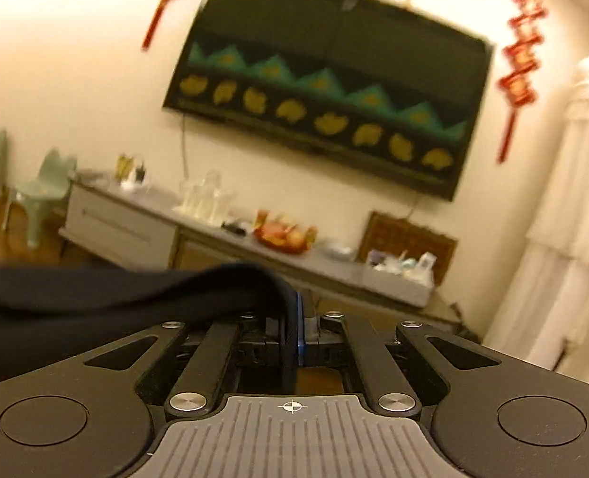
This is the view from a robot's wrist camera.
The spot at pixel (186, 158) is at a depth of one hundred forty-five centimetres.
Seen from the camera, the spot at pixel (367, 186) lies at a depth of one hundred forty-two centimetres.
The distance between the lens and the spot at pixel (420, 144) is one hundred thirty centimetres.
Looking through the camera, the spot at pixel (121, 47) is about one hundred thirty-six centimetres away.
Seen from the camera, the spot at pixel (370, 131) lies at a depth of one hundred thirty-one centimetres.
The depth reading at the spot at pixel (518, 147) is one hundred thirty-four centimetres.
